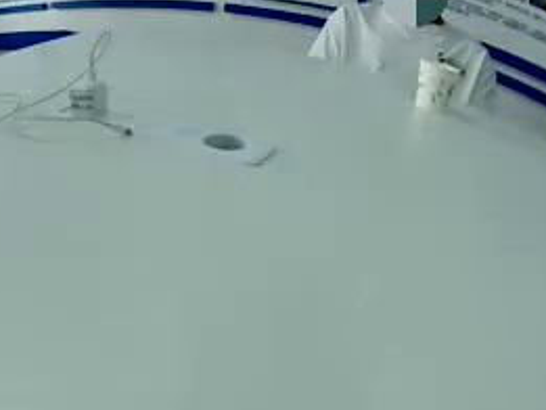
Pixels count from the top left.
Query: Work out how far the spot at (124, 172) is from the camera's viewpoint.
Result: roughly 35.8 centimetres
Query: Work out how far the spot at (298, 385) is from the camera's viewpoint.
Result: roughly 19.7 centimetres
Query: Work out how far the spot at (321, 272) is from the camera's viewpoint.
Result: roughly 27.6 centimetres
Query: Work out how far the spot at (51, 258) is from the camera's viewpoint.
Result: roughly 25.0 centimetres
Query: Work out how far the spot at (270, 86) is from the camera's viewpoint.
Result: roughly 65.2 centimetres
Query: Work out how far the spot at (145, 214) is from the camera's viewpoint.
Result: roughly 30.5 centimetres
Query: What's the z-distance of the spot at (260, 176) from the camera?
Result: roughly 38.1 centimetres
